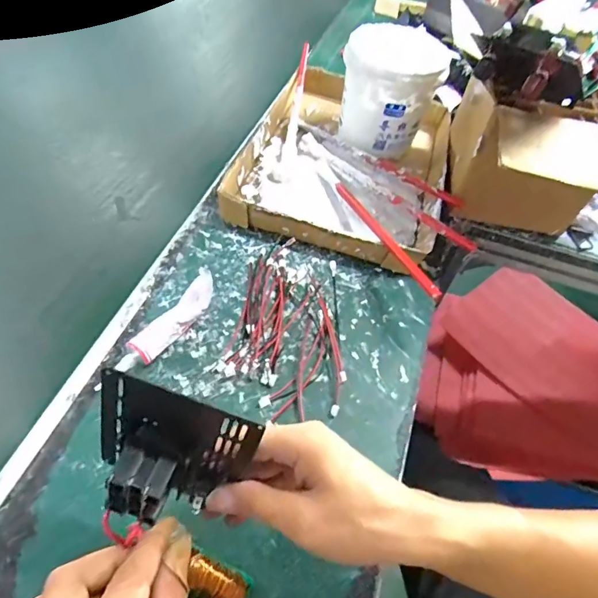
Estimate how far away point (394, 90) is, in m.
0.514
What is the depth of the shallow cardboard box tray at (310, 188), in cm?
55.0
